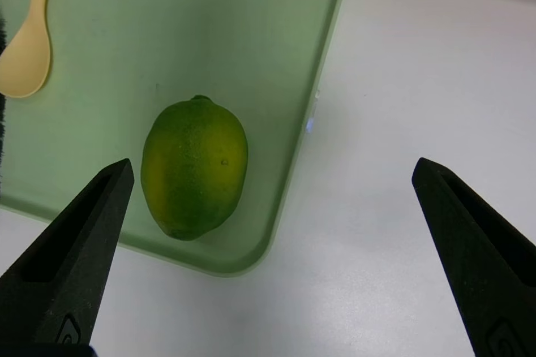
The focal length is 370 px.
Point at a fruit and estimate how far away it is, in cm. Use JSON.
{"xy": [194, 166], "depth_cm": 19.4}
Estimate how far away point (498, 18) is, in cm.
23.5
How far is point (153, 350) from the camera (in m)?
0.269
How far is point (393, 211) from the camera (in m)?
0.246
